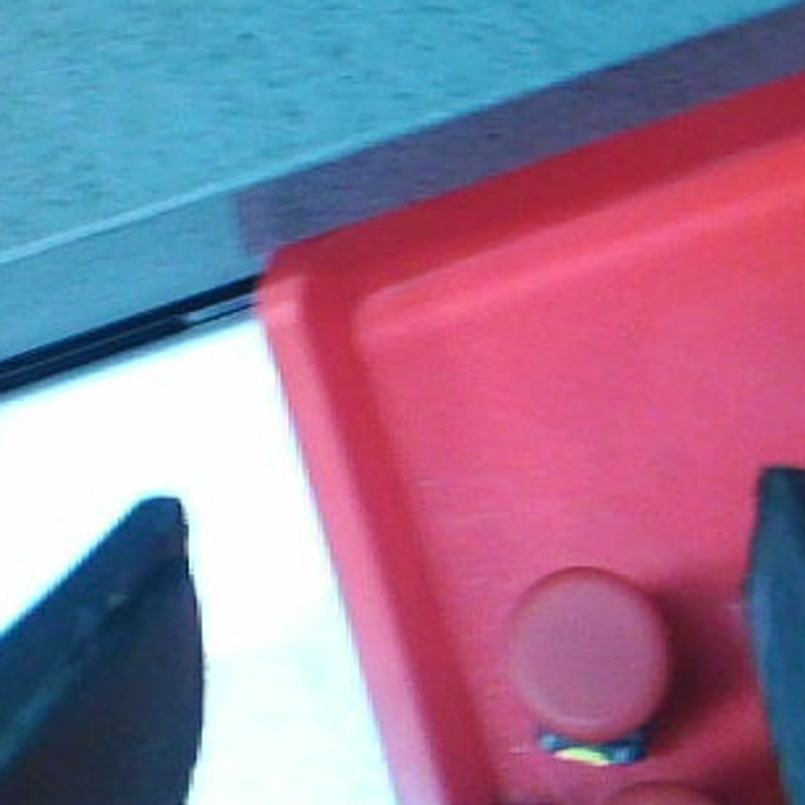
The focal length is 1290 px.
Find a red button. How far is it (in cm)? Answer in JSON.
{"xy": [586, 646], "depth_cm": 29.4}
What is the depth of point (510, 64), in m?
0.34
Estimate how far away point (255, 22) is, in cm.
36.2
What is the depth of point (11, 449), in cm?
42.1
